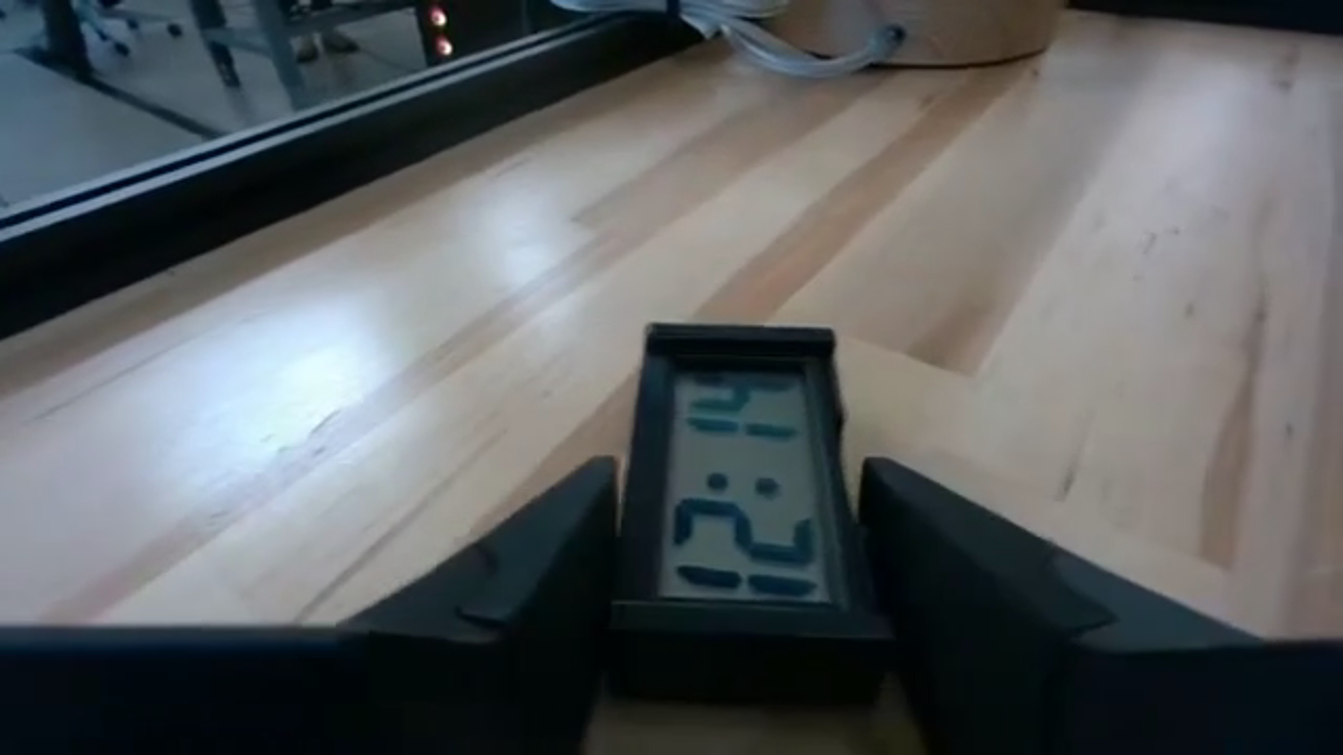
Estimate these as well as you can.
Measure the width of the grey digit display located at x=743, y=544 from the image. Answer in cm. Close to 2.2 cm.
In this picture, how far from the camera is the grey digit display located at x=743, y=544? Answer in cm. I'd say 9.2 cm.
